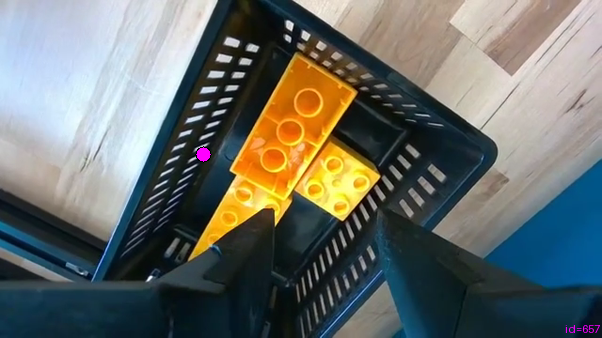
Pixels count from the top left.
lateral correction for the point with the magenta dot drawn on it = Left: 0.06 m.
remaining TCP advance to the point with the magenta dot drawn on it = 0.06 m.
